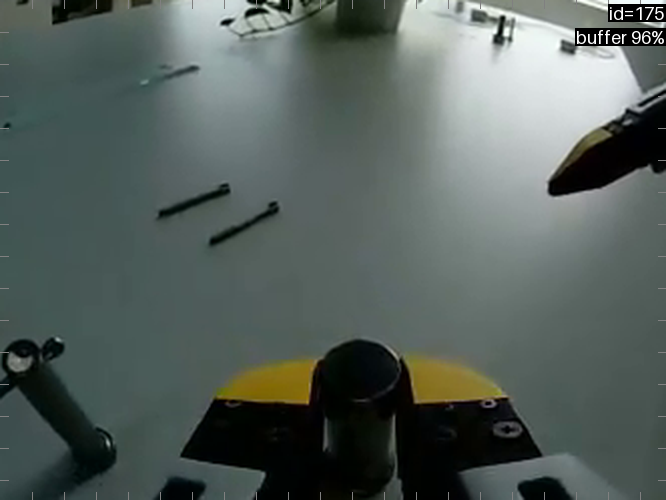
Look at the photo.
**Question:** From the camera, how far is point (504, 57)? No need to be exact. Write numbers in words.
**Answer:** Seventy-one centimetres.

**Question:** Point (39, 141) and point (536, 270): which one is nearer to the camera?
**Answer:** Point (536, 270).

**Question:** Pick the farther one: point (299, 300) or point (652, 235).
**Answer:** Point (652, 235).

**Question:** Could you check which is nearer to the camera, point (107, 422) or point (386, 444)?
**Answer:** Point (386, 444).

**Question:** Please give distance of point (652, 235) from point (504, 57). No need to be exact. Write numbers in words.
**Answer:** Fifty-eight centimetres.

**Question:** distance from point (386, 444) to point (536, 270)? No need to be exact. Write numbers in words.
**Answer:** Sixteen centimetres.

